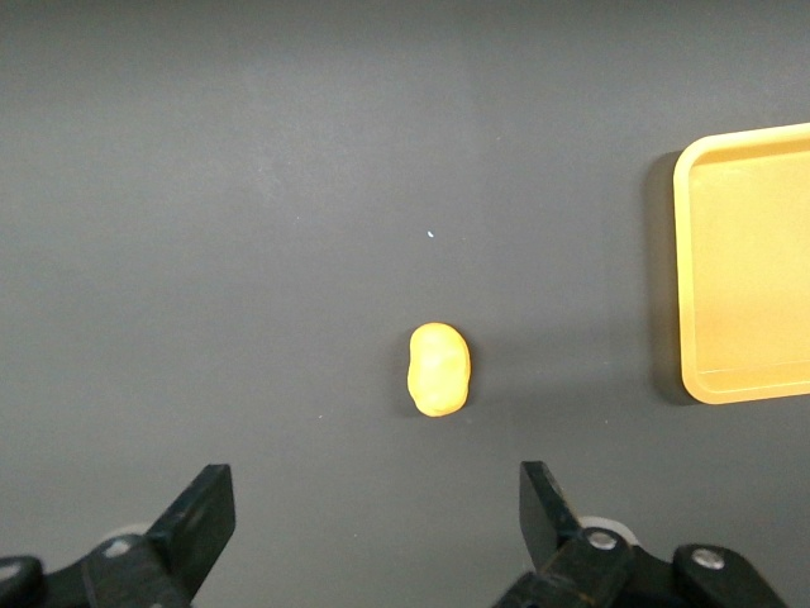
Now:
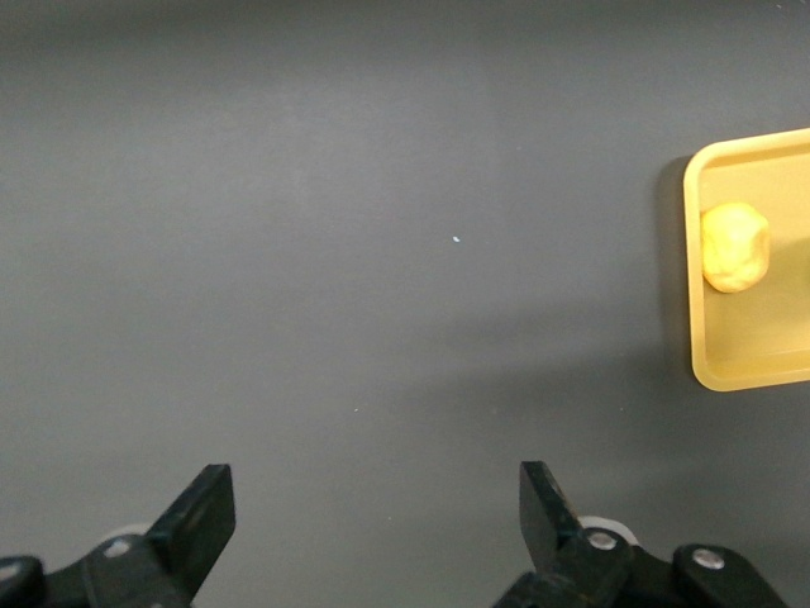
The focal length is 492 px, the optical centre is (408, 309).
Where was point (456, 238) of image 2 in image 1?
[430, 233]
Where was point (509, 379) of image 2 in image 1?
[485, 386]
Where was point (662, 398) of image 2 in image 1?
[649, 410]
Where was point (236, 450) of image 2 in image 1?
[190, 457]
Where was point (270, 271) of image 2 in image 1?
[230, 265]
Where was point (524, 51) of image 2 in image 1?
[505, 35]
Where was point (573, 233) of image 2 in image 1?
[556, 231]
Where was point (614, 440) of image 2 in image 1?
[597, 454]
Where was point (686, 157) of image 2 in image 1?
[676, 152]
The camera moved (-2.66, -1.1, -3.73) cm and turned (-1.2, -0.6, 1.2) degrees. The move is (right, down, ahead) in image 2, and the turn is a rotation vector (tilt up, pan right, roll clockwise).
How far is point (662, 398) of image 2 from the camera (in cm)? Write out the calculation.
Match in image 1: (649, 410)
Lens distortion: small
Corrected for the turn = (649, 410) rotated by (1.2, 0.6, -1.2) degrees = (656, 395)
Disparity in x = 656 - 662 = -6 px, too small to triangulate
Estimated depth ≈ 56.6 cm
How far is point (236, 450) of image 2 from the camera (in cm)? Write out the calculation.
Match in image 1: (190, 457)
Lens distortion: small
Corrected for the turn = (190, 457) rotated by (1.2, 0.6, -1.2) degrees = (200, 450)
Disparity in x = 200 - 236 = -36 px
Pixels from centre = 200 - 408 = -208 px
Depth = (focal length * move right - pixels from centre * move ahead) / disparity = (492 * (-2.66) - (-208) * (-3.73)) / (-36) = (-1308.72 - 775.84) / (-36) = -2084.56 / (-36) = 57.9 cm
